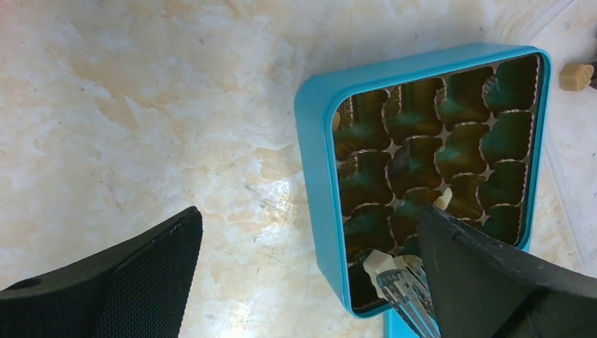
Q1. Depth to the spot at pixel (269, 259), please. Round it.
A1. about 31 cm

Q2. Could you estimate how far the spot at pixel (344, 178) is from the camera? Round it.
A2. about 27 cm

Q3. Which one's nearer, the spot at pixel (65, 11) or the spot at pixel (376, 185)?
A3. the spot at pixel (65, 11)

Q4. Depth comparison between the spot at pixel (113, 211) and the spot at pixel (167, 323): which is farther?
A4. the spot at pixel (113, 211)

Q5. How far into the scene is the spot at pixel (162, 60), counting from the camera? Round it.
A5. about 23 cm

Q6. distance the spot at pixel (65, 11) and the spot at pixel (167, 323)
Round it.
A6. about 19 cm

